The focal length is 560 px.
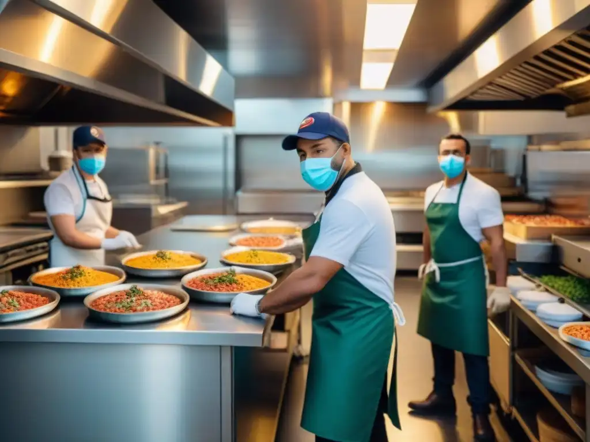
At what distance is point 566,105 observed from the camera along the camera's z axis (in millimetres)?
3455

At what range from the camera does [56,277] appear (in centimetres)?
231

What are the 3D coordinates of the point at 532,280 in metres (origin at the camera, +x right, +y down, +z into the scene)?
(1.33, 0.33, 3.11)

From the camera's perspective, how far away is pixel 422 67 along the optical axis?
15.7 feet

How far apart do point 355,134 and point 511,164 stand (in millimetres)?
1958

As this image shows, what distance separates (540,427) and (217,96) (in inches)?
91.9

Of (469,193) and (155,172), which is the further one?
(155,172)

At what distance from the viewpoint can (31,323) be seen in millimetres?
1799

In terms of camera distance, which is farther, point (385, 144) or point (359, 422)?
point (385, 144)

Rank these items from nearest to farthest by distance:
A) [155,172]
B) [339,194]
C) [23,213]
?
[339,194] < [23,213] < [155,172]

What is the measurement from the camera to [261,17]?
307cm

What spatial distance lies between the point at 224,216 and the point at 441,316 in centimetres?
270

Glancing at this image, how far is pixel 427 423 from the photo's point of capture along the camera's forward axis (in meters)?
2.98

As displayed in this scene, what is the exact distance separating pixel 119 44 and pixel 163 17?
16.1 inches

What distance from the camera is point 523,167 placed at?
6.28 m

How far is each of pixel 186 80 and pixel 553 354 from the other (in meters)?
2.28

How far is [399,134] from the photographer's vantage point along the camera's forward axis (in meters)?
7.13

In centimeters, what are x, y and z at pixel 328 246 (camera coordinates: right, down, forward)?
(12, 9, 189)

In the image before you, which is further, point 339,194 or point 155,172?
point 155,172

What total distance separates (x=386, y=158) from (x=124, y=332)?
5873 millimetres

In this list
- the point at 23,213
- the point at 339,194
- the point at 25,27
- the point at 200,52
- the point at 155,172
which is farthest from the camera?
the point at 155,172

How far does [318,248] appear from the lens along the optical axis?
1907 mm

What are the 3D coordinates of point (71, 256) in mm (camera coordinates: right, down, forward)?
(-1324, 210, 3283)
